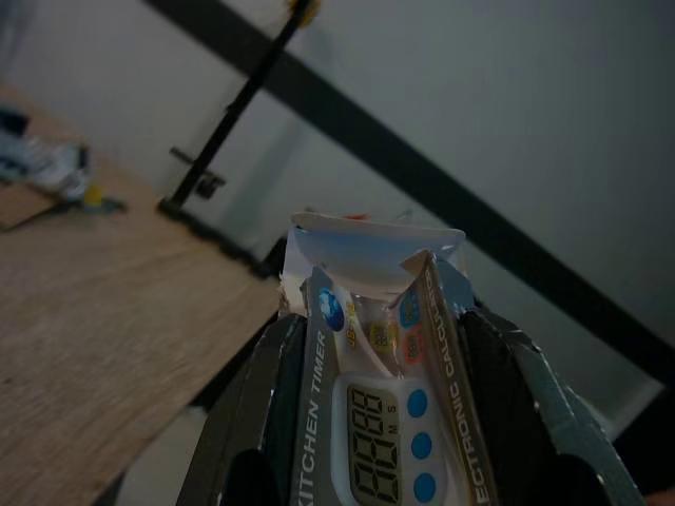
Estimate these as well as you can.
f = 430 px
Is it the timer packet at (x=382, y=401) or point (x=421, y=241) that's closer to the camera? the timer packet at (x=382, y=401)
does point (x=454, y=424) sit further than 14 centimeters away from the lens
Reply YES or NO. NO
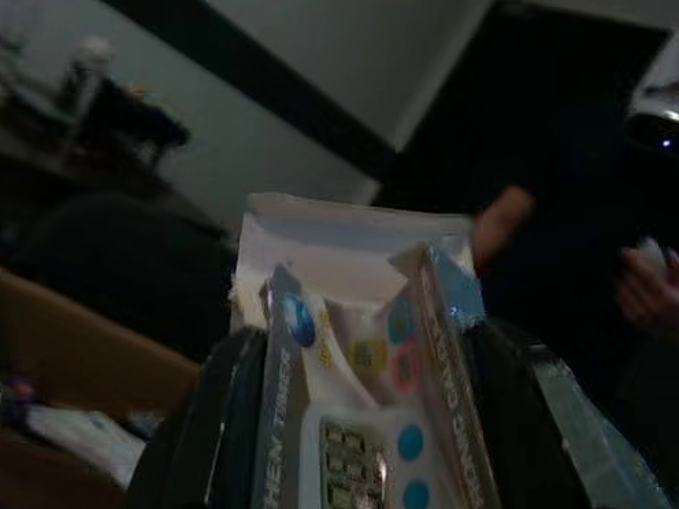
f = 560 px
Is it point (x=359, y=409) or point (x=629, y=496) that's closer to the camera? point (x=629, y=496)
does point (x=407, y=227) sit further than 8 centimeters away from the lens
Reply YES or NO. YES
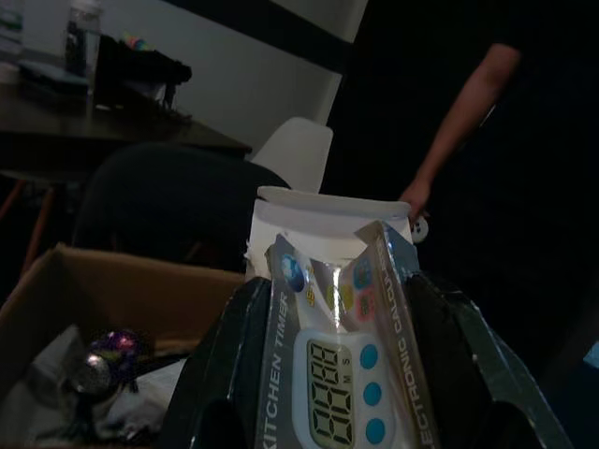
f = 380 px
Is it the kitchen timer package at (x=339, y=347) or point (x=393, y=217) that's closer to the camera? the kitchen timer package at (x=339, y=347)
does point (x=379, y=407) sit further than 4 centimeters away from the lens
Reply YES or NO. YES
